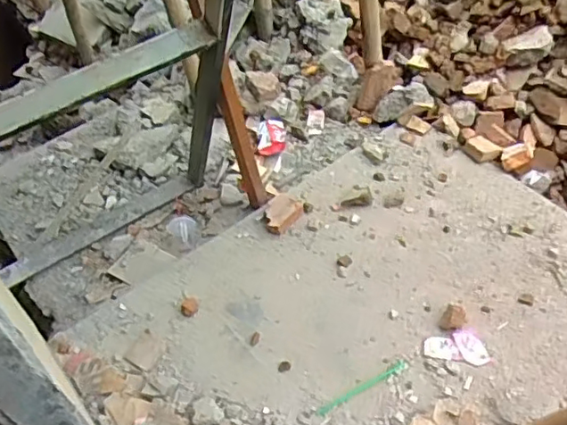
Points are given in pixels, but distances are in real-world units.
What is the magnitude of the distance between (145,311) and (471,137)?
121.3 centimetres

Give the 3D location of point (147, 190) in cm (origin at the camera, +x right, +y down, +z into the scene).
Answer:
(-47.3, -7.6, 208.8)

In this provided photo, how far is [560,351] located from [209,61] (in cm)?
116.8

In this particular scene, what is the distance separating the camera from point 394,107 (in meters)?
2.17

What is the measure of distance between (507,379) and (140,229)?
1221 mm

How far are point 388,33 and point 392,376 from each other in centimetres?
138.8

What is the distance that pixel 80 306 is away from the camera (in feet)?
6.08

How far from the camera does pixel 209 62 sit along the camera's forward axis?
1.58 m

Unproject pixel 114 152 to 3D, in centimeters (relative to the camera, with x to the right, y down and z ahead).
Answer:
(-59.7, -21.3, 212.2)

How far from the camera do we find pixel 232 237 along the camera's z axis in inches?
72.14

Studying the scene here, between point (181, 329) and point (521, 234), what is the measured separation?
3.396 ft

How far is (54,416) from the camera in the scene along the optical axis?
1153 mm

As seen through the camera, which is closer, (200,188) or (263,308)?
(263,308)

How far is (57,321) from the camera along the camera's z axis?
6.056 ft

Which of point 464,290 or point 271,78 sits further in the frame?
point 271,78

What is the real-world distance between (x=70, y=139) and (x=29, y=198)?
32.8cm

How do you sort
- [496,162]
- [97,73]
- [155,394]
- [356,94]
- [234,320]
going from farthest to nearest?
1. [356,94]
2. [496,162]
3. [234,320]
4. [155,394]
5. [97,73]

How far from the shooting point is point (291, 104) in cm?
227.3

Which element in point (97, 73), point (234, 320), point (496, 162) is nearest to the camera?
point (97, 73)

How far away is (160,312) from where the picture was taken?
1661mm

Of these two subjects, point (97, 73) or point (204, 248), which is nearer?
point (97, 73)

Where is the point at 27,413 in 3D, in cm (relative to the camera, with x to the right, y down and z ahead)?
(-46.4, 36.4, 108.7)

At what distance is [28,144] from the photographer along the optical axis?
8.426ft
